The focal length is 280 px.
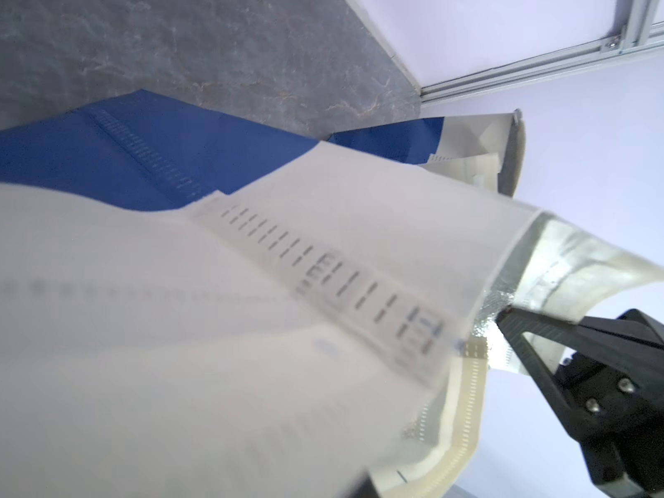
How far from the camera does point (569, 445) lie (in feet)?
1.99

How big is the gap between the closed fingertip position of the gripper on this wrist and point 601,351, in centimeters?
15.5

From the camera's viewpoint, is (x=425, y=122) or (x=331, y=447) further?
(x=425, y=122)

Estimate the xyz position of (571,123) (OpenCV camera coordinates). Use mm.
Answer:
(505, -249, 623)

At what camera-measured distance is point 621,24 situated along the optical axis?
1.757 feet

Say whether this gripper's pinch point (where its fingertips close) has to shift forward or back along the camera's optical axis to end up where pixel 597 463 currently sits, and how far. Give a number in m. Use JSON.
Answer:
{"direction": "forward", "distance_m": 0.055}

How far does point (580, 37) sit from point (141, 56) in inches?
30.22

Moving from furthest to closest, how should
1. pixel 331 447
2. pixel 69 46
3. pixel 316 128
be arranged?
pixel 316 128 > pixel 69 46 > pixel 331 447

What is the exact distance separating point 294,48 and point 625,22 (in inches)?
23.48

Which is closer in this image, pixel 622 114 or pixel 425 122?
pixel 425 122

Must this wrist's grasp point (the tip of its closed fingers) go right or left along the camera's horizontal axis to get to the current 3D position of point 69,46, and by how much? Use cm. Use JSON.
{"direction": "left", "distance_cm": 21.4}

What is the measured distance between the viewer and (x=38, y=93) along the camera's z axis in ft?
0.68

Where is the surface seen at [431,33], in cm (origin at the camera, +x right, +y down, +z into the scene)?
(20.8, -42.6, 60.0)

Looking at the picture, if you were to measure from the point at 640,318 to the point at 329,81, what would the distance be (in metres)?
0.46

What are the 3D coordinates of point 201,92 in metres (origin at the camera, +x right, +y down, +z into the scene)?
(-0.149, -0.166, 0.307)

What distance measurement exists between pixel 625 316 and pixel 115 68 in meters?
0.42

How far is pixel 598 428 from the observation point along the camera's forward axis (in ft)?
0.51

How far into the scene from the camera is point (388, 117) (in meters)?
0.64

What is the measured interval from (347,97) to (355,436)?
1.755 feet

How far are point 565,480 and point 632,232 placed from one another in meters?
0.48

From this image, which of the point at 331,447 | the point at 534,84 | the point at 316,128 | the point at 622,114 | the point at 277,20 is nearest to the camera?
the point at 331,447

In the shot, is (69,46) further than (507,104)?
No

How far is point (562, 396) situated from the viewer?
0.537 feet

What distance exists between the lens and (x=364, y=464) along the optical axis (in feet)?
0.22

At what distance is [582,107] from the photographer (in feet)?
2.01

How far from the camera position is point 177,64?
28.4cm

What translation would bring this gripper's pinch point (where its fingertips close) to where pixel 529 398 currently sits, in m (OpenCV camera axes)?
(0.436, 0.257, 0.551)
